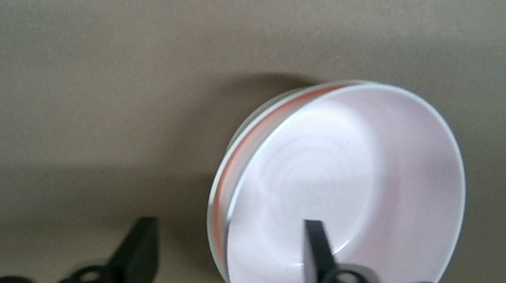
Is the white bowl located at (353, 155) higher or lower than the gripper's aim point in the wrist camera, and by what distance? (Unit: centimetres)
Offset is 2.8 centimetres up.
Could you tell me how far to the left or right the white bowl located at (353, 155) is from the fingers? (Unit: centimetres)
That's 6.1 centimetres to the right.
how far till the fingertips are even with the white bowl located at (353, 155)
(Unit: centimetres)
5.5 centimetres more.
